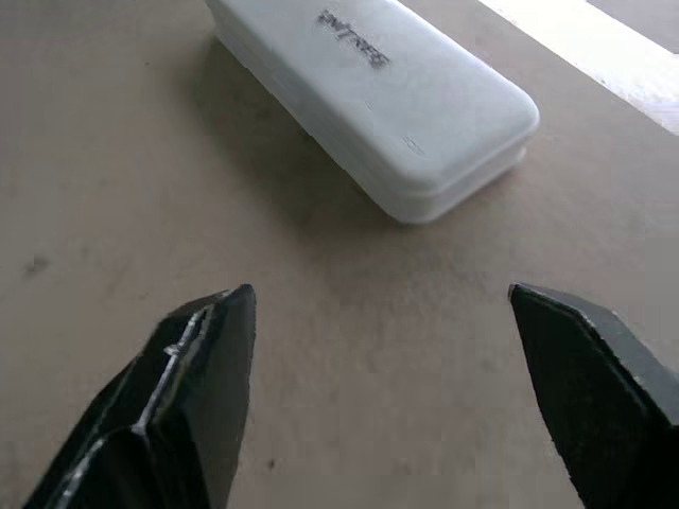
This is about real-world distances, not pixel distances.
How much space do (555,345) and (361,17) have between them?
0.172m

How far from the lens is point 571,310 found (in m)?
0.076

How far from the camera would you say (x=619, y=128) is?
0.636 feet

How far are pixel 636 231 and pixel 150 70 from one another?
0.273 metres

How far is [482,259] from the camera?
0.579 ft

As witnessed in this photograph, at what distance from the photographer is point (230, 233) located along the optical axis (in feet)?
0.633

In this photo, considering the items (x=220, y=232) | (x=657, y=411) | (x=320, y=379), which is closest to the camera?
(x=657, y=411)

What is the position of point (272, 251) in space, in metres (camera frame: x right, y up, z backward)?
(-0.028, 0.002, -0.187)

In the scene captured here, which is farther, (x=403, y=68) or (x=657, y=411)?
(x=403, y=68)

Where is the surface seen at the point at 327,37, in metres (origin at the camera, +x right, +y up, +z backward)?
(-0.003, 0.098, -0.187)

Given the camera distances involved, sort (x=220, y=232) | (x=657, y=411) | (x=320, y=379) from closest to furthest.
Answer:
(x=657, y=411), (x=320, y=379), (x=220, y=232)

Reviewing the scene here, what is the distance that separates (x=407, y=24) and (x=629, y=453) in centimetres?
18.4

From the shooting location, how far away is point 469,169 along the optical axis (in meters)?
0.160

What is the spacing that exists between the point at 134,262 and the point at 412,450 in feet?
0.469

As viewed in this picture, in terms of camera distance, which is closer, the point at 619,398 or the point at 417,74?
the point at 619,398

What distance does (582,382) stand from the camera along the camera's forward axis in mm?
71

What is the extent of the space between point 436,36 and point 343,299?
12.2 centimetres

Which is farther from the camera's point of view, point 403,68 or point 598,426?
point 403,68

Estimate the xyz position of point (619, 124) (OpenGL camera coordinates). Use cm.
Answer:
(13.4, 6.2, -19.4)

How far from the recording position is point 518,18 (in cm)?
21.8

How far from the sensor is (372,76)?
0.568ft

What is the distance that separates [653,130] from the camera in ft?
0.631

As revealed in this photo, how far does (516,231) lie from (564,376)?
116 millimetres
